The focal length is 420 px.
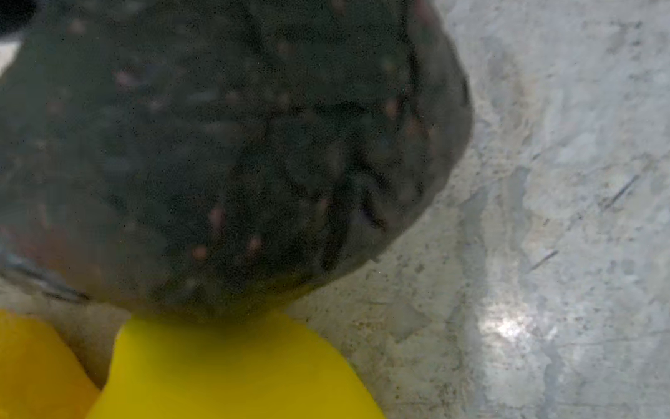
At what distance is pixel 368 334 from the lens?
0.345ft

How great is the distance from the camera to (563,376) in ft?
0.341

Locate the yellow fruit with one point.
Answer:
(231, 416)

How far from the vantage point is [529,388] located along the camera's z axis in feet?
0.345

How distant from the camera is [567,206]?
0.319ft

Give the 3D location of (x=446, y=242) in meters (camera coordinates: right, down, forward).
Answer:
(0.024, 0.007, 0.100)

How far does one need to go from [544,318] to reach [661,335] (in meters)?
0.022

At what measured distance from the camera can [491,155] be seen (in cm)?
9.6

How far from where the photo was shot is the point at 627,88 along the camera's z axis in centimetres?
9.3

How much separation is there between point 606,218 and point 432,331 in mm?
41

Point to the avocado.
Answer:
(210, 103)

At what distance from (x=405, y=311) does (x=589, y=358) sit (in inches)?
1.58

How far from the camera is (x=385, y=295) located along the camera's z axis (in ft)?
0.338

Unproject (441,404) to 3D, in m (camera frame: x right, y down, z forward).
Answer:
(0.025, 0.045, 0.107)

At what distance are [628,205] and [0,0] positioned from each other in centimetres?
12.5

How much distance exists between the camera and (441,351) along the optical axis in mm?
105
